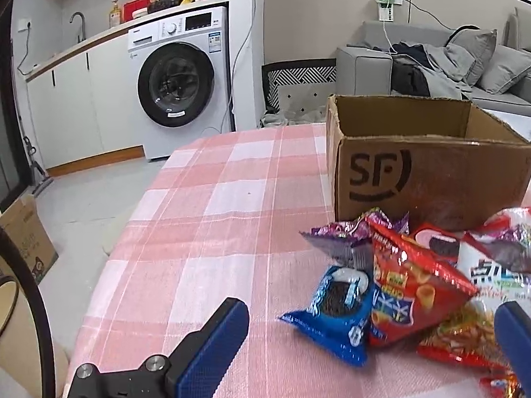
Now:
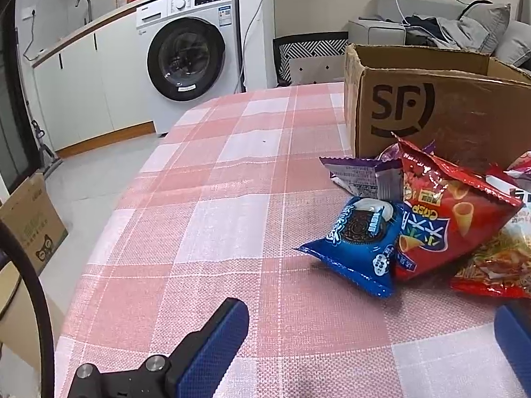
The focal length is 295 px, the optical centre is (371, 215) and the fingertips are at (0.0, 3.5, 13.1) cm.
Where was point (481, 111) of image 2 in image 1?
[456, 173]
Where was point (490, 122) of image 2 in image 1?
[466, 182]
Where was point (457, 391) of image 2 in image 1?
out of view
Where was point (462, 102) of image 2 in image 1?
[439, 165]
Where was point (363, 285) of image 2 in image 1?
[340, 354]
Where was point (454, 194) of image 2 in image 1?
[418, 278]
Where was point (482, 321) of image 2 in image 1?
[447, 382]
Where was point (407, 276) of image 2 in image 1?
[380, 344]
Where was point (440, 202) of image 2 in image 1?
[405, 284]
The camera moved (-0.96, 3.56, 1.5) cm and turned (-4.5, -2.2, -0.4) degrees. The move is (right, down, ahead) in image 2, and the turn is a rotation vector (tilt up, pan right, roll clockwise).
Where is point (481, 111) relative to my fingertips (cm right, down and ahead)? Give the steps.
In image 1: (456, 173)
Lens distortion: too large to triangulate
Estimated depth ≈ 24.3 cm
Right of the camera ≈ 9.9 cm
Down from the camera ≈ -9.5 cm
Offset = (right, down, depth) − fingertips = (9.9, -9.5, 24.3) − (0.0, 3.5, 13.1) = (9.9, -13.0, 11.2) cm
Between the fingers? no
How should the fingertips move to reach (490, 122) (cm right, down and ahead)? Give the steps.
In image 1: (466, 182)
Lens distortion: too large to triangulate
Estimated depth ≈ 24.9 cm
Right of the camera ≈ 11.0 cm
Down from the camera ≈ -8.6 cm
Offset = (right, down, depth) − fingertips = (11.0, -8.6, 24.9) − (0.0, 3.5, 13.1) = (11.0, -12.1, 11.8) cm
Between the fingers? no
